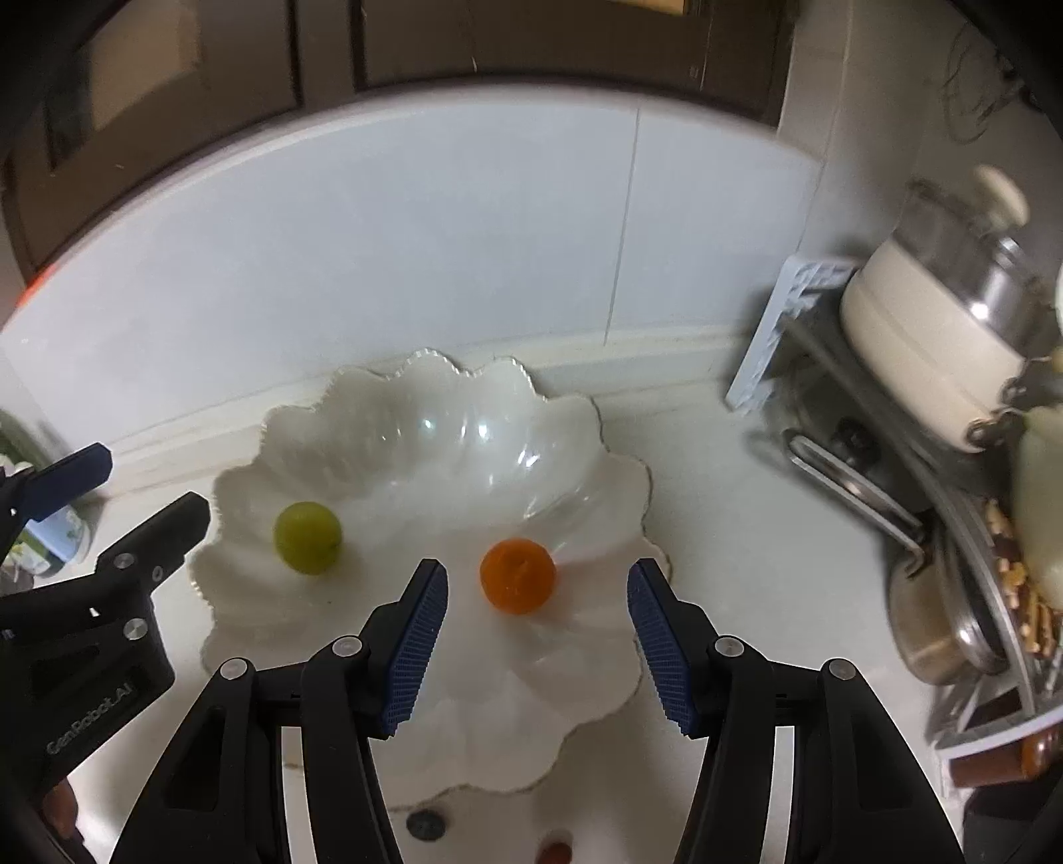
Query: In terms of the image's left and right, which way does the orange fruit at pixel (518, 574) go to reach the green fruit at pixel (307, 535)?
1. left 2. right
Result: 1
Query: Is the orange fruit at pixel (518, 574) over 2 cm wide?
1. Yes 2. No
Result: 1
